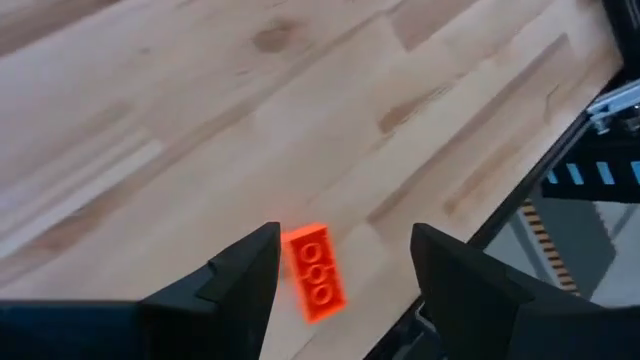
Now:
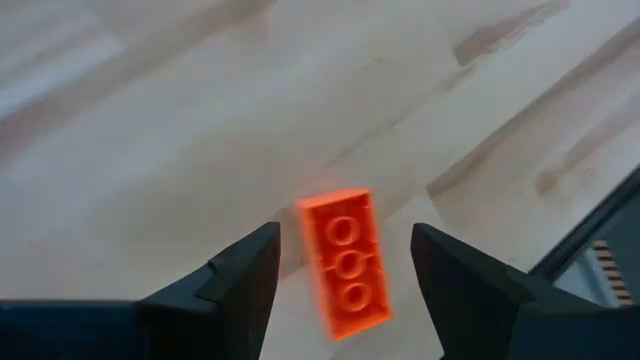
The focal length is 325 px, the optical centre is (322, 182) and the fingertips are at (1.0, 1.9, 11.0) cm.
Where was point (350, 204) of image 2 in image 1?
[314, 235]
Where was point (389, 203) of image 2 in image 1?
[340, 232]
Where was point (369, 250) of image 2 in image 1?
[329, 264]
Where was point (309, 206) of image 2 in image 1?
[288, 239]
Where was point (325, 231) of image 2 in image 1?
[299, 254]
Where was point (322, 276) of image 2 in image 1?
[299, 283]
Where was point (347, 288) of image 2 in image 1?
[316, 289]
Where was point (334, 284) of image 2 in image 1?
[308, 287]
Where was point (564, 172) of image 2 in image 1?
[462, 198]
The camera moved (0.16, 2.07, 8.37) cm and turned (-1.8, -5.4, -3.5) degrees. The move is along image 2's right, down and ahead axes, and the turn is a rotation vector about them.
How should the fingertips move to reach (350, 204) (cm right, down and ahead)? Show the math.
Match in image 1: (314, 235)
Lens distortion: small
Corrected for the turn = (314, 235) rotated by (1.8, 5.4, 3.5) degrees = (342, 225)
Disparity in y = 225 − 204 = 21 px
Pixels from centre = 225 − 182 = 43 px
Depth = (focal length × move down − pixels from centre × move ahead) / disparity = (325 × 2.07 − 43 × 8.37) / 21 = (672.75 − 359.91) / 21 = 312.84 / 21 = 14.9 cm
Right of the camera = (x − centre x) × depth / focal length = (350 − 322) × 14.9 / 325 = 1.3 cm
Down from the camera = (y − centre y) × depth / focal length = (204 − 182) × 14.9 / 325 = 1.0 cm
Offset = (right, down, depth) − fingertips = (1.3, 1.0, 14.9) − (1.0, 1.9, 11.0) = (0.3, -0.9, 3.9) cm
Between the fingers? no
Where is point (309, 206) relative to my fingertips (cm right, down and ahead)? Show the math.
Match in image 1: (288, 239)
Lens distortion: small
Corrected for the turn = (288, 239) rotated by (1.8, 5.4, 3.5) degrees = (316, 227)
Disparity in y = 227 − 206 = 21 px
Pixels from centre = 227 − 182 = 45 px
Depth = (focal length × move down − pixels from centre × move ahead) / disparity = (325 × 2.07 − 45 × 8.37) / 21 = (672.75 − 376.65) / 21 = 296.1 / 21 = 14.1 cm
Right of the camera = (x − centre x) × depth / focal length = (309 − 322) × 14.1 / 325 = -0.6 cm
Down from the camera = (y − centre y) × depth / focal length = (206 − 182) × 14.1 / 325 = 1.0 cm
Offset = (right, down, depth) − fingertips = (-0.6, 1.0, 14.1) − (1.0, 1.9, 11.0) = (-1.6, -0.9, 3.1) cm
Between the fingers? no
